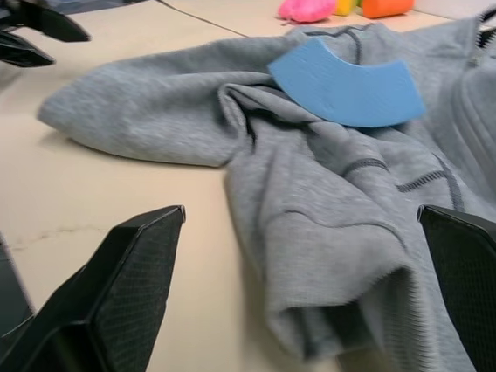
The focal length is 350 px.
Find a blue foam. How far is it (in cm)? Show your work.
Location: (371, 96)
Edge pixels: (269, 65), (424, 106)
Size in the image = √((424 - 269)² + (106 - 65)²) = 160 px
Physical size ≈ 13.6 cm
Distance from the camera = focal length × physical size / size in the image = 350 × 13.6 / 160 = 29.8 cm
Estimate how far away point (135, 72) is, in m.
0.295
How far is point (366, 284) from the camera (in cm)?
11.8
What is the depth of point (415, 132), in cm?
27.8
